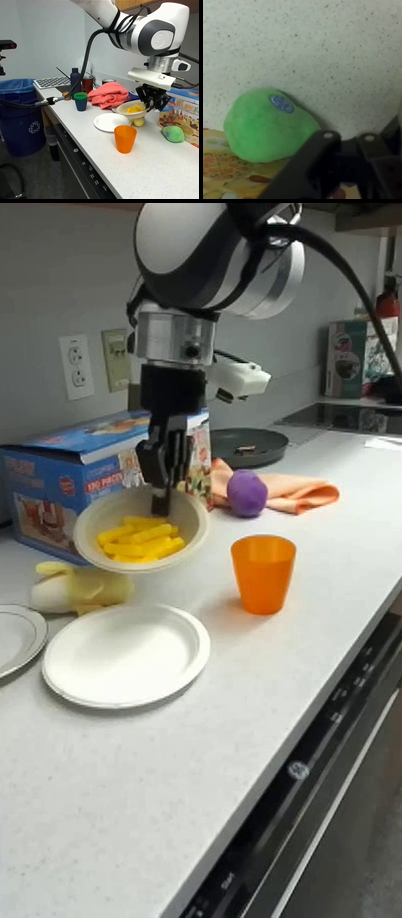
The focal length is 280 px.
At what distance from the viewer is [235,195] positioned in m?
0.230

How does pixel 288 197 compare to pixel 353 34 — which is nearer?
pixel 288 197

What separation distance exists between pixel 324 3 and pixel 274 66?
74 millimetres

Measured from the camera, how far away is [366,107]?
0.283 metres

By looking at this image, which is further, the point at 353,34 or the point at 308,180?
the point at 353,34

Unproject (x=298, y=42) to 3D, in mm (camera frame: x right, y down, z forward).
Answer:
(-3, -51, 254)

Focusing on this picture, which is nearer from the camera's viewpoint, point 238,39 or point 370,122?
point 238,39

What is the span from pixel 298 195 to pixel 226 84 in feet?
0.651

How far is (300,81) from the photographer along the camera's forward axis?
271 mm

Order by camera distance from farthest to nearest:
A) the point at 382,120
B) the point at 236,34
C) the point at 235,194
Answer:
the point at 382,120 > the point at 236,34 > the point at 235,194

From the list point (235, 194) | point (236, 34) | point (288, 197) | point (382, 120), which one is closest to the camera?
point (288, 197)

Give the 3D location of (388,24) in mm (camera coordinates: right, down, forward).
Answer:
(78, -68, 243)

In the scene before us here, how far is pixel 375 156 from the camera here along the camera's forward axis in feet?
0.361

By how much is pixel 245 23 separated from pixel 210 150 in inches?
4.60

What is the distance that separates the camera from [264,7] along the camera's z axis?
0.241 m

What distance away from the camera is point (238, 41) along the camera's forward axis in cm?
25.5

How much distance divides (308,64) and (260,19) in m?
0.057

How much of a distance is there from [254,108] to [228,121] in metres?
0.031

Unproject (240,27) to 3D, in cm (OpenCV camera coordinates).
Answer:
(-5.1, -6.2, 24.9)

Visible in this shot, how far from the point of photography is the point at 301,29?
248 mm

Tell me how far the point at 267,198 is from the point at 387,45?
20.0 cm

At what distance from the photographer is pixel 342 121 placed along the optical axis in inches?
11.45

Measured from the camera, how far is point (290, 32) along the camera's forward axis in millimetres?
250
